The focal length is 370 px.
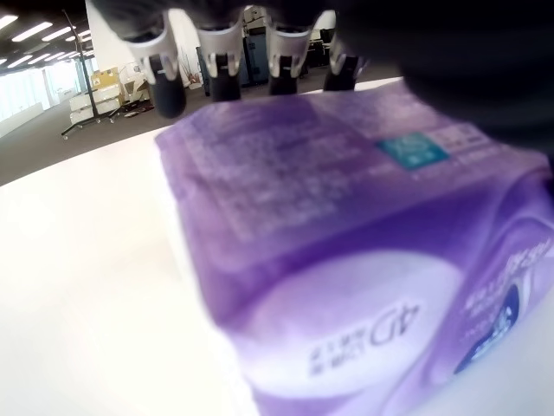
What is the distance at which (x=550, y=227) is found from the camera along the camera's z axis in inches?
2.42

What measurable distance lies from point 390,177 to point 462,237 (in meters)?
0.014

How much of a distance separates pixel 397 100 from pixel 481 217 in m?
0.037

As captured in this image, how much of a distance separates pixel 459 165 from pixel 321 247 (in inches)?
1.18

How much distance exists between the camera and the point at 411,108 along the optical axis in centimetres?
7.1

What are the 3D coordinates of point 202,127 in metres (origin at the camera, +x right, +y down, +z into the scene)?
(-0.015, -0.017, 0.072)

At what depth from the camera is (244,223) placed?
4.7 cm

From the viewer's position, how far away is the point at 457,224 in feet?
0.155

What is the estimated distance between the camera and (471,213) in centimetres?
4.8

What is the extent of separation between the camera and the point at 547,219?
0.192 feet

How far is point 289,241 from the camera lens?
0.044m

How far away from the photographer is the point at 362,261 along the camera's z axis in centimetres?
4.3

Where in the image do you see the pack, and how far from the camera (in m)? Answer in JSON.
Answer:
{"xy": [345, 261], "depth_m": 0.043}

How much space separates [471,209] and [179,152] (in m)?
0.052

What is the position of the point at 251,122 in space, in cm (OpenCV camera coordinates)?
(-0.5, -1.7, 7.0)
